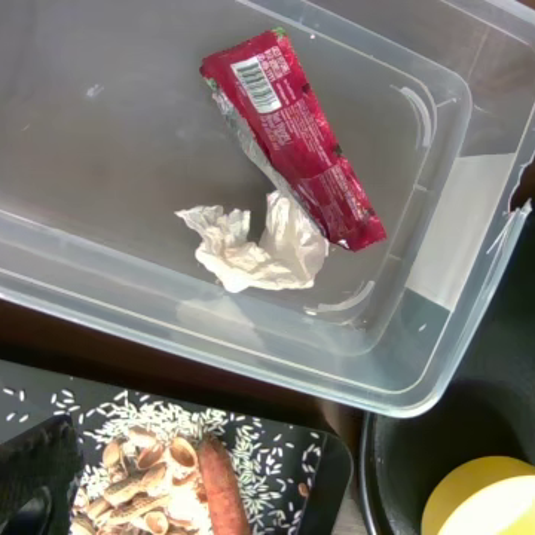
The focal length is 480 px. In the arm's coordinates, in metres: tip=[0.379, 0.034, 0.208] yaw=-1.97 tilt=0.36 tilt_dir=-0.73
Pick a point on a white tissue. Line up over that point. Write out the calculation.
White tissue: pixel (274, 265)
Spot straight below the gripper: (278, 290)
Error right in the image ≈ -0.003 m
Error up in the image ≈ 0.015 m
Image right, in the arm's axes = (cos(yaw), sin(yaw)) = (cos(-1.97), sin(-1.97)) = (-0.389, -0.921)
Image up, in the arm's axes = (-sin(yaw), cos(yaw)) = (0.921, -0.389)
Move = error right × image right + error up × image up = -0.003 × (-0.389, -0.921) + 0.015 × (0.921, -0.389) = (0.015, -0.003) m
Target = tip + move = (0.379, 0.034) + (0.015, -0.003) = (0.394, 0.031) m
Length of the move = √(0.015² + (-0.003)²) = 0.015 m
Lined up before the move (within 0.02 m)? 0.015 < 0.02, so yes
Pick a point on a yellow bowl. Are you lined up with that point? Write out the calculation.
Yellow bowl: pixel (494, 497)
Spot straight below the gripper: (278, 290)
Error right in the image ≈ 0.135 m
Error up in the image ≈ -0.133 m
Image right, in the arm's axes = (cos(yaw), sin(yaw)) = (cos(-1.97), sin(-1.97)) = (-0.389, -0.921)
Image up, in the arm's axes = (-sin(yaw), cos(yaw)) = (0.921, -0.389)
Move = error right × image right + error up × image up = 0.135 × (-0.389, -0.921) + (-0.133) × (0.921, -0.389) = (-0.175, -0.073) m
Target = tip + move = (0.379, 0.034) + (-0.175, -0.073) = (0.204, -0.039) m
Length of the move = √((-0.175)² + (-0.073)²) = 0.190 m
Lined up (within 0.02 m)? 0.190 ≥ 0.02, so no
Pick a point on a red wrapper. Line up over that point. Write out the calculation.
Red wrapper: pixel (253, 73)
Spot straight below the gripper: (278, 290)
Error right in the image ≈ -0.015 m
Error up in the image ≈ 0.122 m
Image right, in the arm's axes = (cos(yaw), sin(yaw)) = (cos(-1.97), sin(-1.97)) = (-0.389, -0.921)
Image up, in the arm's axes = (-sin(yaw), cos(yaw)) = (0.921, -0.389)
Move = error right × image right + error up × image up = -0.015 × (-0.389, -0.921) + 0.122 × (0.921, -0.389) = (0.118, -0.034) m
Target = tip + move = (0.379, 0.034) + (0.118, -0.034) = (0.497, 0.000) m
Length of the move = √(0.118² + (-0.034)²) = 0.123 m
Lined up before the move (within 0.02 m)? 0.123 ≥ 0.02, so no
